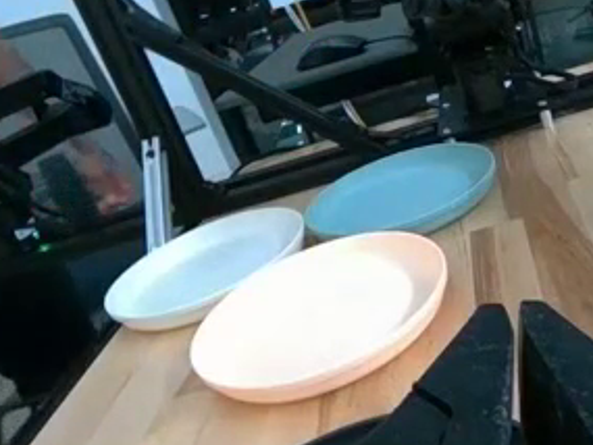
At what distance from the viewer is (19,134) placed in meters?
0.876

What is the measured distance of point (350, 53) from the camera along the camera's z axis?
1117mm

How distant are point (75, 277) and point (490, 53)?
22.66 inches

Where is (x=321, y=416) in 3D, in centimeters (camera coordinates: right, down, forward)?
(1.6, 11.4, 40.0)

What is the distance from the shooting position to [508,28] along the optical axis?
665mm

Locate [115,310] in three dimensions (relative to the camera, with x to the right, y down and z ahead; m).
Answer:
(-0.148, 0.075, 0.620)

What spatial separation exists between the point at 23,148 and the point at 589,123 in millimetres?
656

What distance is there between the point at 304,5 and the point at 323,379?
10.599 feet

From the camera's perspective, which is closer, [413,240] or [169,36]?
[413,240]

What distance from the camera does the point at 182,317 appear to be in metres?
0.583

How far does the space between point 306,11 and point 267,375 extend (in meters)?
3.187

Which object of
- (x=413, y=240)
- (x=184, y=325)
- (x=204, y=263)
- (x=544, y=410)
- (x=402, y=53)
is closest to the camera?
(x=544, y=410)

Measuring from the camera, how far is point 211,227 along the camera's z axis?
2.389 ft

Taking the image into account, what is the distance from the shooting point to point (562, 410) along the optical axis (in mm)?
69

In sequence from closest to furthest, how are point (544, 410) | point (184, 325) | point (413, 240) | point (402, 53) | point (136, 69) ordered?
point (544, 410) < point (413, 240) < point (184, 325) < point (136, 69) < point (402, 53)

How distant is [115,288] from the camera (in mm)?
663

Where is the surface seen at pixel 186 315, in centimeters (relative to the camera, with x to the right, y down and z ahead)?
(-8.5, 7.6, 58.2)

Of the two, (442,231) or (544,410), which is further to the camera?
(442,231)

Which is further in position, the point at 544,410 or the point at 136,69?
the point at 136,69

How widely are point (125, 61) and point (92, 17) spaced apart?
5.2 cm

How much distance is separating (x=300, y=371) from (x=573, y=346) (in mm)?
378

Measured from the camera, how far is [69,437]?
0.499m

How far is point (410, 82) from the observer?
42.73 inches
